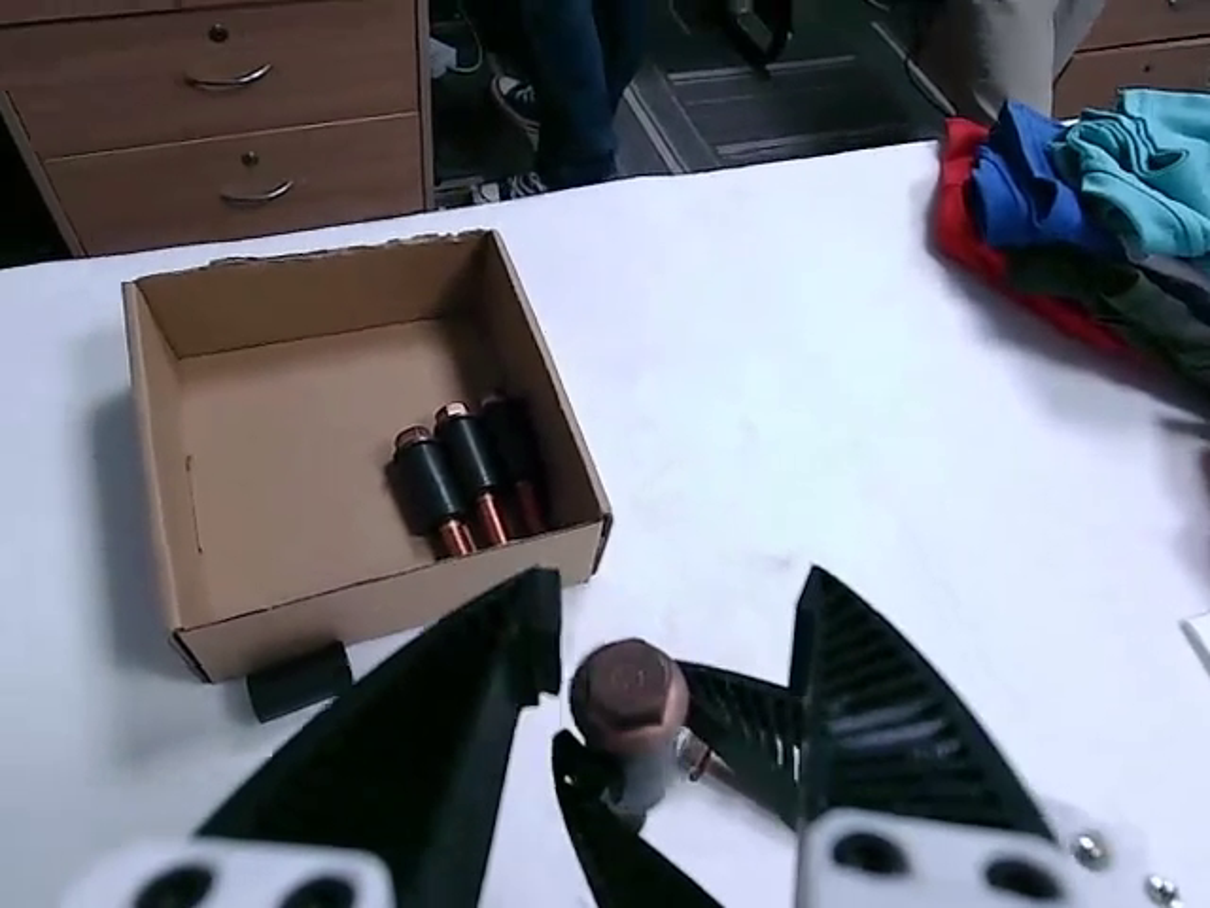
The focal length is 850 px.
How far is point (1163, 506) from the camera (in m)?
0.42
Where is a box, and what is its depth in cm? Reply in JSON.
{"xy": [180, 471], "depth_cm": 33.8}
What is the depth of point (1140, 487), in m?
0.42
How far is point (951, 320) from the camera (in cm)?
46.5
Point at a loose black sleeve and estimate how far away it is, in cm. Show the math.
Position in the image: (295, 683)
Endpoints: (291, 659), (308, 705)
Apparent span = sqrt((308 - 291)**2 + (705 - 659)**2) = 49 px
True span ~ 1.7 cm
Depth = focal length * true span / apparent span = 850 * 1.7 / 49 = 29.5 cm
